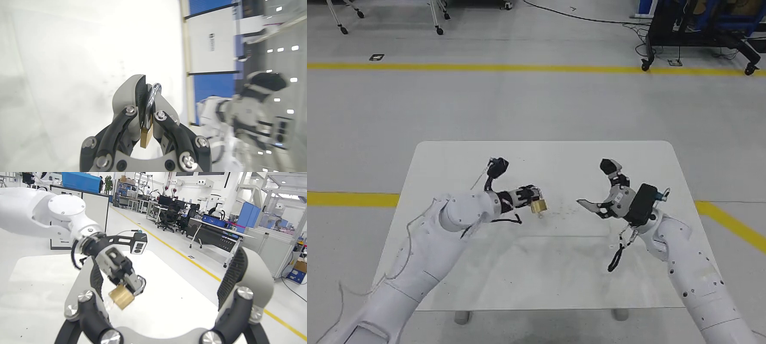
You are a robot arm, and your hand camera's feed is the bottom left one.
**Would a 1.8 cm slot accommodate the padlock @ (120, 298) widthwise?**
no

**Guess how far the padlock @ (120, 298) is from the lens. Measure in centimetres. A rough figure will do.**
roughly 27 cm

